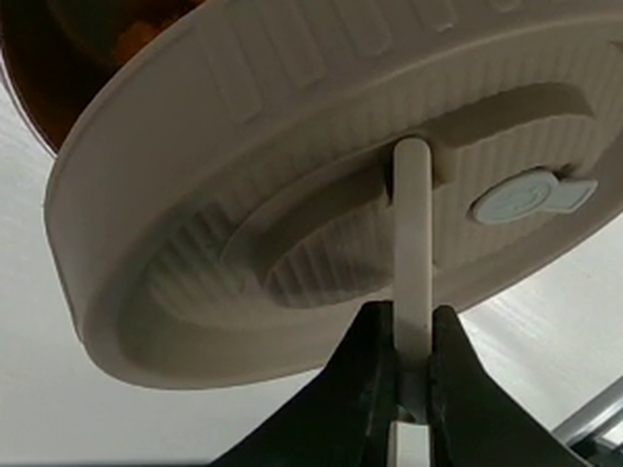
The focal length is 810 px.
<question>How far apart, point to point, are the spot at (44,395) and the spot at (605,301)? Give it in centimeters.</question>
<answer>about 22.5 cm</answer>
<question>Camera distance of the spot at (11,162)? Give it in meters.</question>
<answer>about 0.229 m</answer>
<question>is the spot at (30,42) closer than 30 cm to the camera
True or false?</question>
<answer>true</answer>
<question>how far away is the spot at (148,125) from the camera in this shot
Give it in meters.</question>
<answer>about 0.103 m</answer>
